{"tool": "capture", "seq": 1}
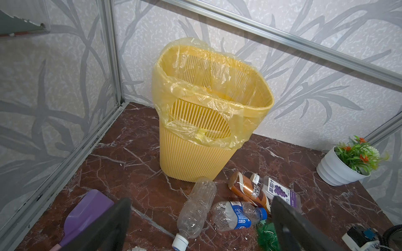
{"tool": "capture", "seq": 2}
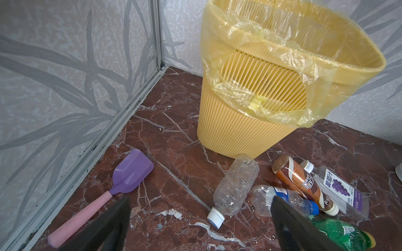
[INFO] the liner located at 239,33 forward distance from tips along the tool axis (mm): 122
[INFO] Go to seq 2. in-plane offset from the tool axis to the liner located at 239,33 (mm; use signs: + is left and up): [-46, 103]
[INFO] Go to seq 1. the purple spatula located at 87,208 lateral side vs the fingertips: left
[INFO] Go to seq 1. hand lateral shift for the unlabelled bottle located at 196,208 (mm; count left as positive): 7
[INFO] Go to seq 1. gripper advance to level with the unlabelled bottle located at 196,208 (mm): 156
